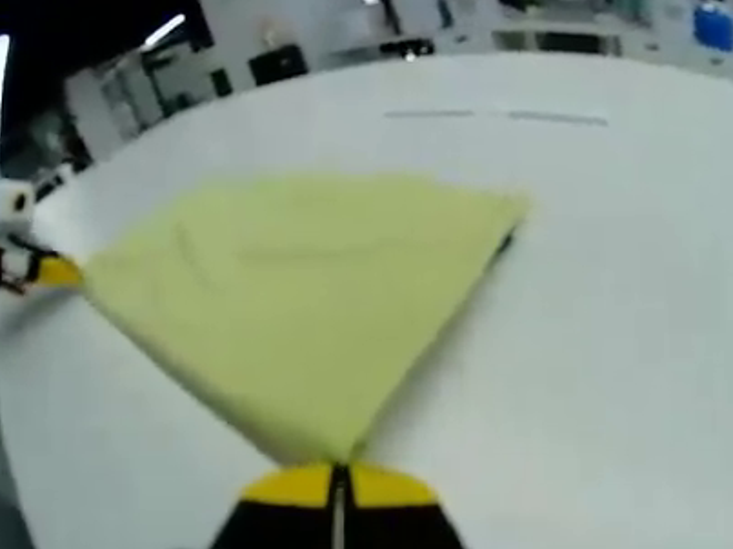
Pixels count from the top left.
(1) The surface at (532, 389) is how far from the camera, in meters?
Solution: 0.141 meters
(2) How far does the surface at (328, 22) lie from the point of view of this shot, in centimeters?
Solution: 251.7 centimeters
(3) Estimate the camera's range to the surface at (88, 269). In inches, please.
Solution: 13.6 inches
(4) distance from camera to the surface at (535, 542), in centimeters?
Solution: 9.3 centimeters
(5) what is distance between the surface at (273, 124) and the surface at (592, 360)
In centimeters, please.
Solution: 65.2 centimeters
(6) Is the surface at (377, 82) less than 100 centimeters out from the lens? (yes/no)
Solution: Yes
